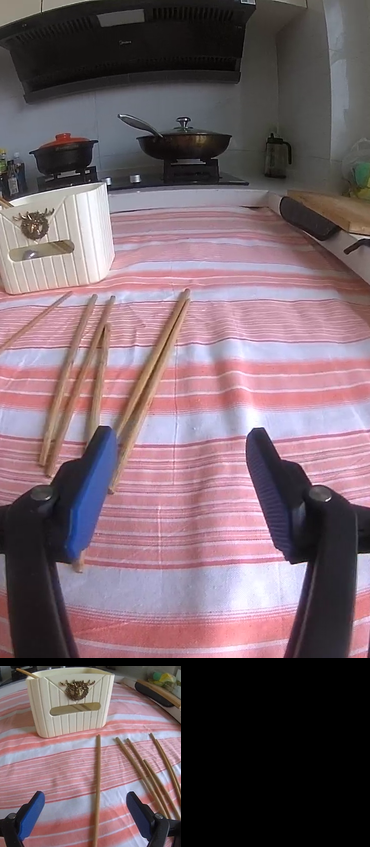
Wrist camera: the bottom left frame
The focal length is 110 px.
> The cream holder at pixel column 70, row 714 — depth? Answer in centimetres. Leave out the unit.
19.7
> Can you tell me which is farther away, the point at column 127, row 685 or the point at column 74, row 833?
point at column 127, row 685
> Which lies at the greater depth: the lone chopstick at pixel column 98, row 776 or the point at column 101, row 837?
lone chopstick at pixel column 98, row 776
> Which is more close to camera, the point at column 103, row 668 or the point at column 137, row 818?
point at column 137, row 818
